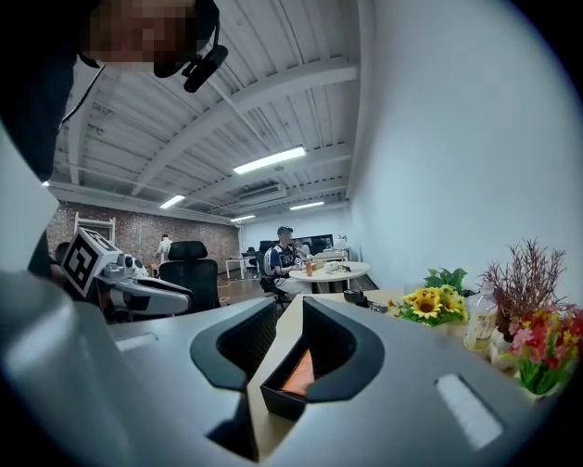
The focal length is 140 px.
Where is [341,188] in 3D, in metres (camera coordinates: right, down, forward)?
(1.551, -1.389, 4.073)

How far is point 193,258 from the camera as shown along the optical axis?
112.5 cm

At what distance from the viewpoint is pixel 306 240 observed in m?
4.747

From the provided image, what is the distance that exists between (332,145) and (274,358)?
125.90 inches

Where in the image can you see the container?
[284, 401]

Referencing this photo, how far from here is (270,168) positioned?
281.4cm

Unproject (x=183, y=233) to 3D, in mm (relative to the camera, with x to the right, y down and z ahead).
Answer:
(-3584, 0, 3992)

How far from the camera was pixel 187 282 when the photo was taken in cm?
100.8

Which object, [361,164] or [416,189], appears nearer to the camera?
[416,189]

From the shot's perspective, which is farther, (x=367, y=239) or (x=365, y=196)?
(x=367, y=239)

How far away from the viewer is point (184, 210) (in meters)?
3.899

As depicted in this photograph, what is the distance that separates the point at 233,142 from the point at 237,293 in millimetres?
3337

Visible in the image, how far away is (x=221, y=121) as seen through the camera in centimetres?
137.0

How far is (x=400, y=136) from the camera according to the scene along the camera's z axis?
2.921 feet

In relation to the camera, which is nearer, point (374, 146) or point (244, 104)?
point (244, 104)

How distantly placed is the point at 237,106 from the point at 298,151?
984 millimetres

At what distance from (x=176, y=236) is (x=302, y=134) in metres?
4.628

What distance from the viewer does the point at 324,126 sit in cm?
199.6
